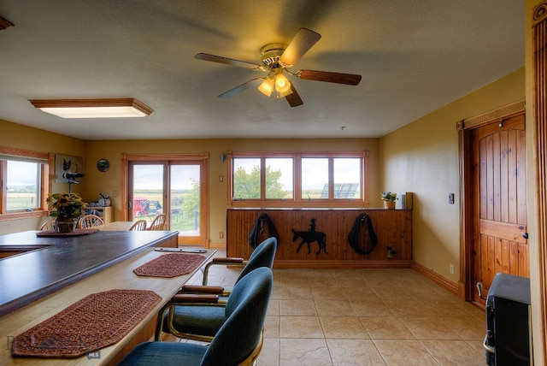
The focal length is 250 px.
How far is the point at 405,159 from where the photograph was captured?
4.34 m

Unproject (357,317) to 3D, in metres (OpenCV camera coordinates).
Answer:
(0.86, 1.37, 2.57)

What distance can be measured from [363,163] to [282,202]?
77.6 inches

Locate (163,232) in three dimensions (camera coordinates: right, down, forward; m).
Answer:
(-1.13, 0.51, 2.60)

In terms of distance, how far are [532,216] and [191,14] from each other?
207cm

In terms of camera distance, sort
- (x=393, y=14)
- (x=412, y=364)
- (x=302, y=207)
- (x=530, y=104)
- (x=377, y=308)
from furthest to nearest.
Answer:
1. (x=302, y=207)
2. (x=377, y=308)
3. (x=412, y=364)
4. (x=393, y=14)
5. (x=530, y=104)

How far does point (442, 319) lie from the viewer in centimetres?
254

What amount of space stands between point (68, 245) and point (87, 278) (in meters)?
0.77

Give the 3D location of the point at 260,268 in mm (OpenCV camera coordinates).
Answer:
(-66, 427, 1254)

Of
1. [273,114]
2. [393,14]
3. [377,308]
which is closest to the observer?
[393,14]

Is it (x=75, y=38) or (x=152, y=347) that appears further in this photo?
(x=75, y=38)

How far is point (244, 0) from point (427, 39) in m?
1.34

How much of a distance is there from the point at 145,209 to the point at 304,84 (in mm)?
4773

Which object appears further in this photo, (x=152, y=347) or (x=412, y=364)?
(x=412, y=364)

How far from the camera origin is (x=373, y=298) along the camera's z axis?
3.02 m

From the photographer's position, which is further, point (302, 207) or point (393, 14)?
point (302, 207)

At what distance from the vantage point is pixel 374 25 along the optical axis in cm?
167

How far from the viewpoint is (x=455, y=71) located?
2.33 metres

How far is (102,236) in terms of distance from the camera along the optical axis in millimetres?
2322

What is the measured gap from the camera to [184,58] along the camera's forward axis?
211 centimetres

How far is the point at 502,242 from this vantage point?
8.32 feet

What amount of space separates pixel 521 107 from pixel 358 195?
3.46m

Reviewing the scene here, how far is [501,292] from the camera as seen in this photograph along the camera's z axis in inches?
55.0
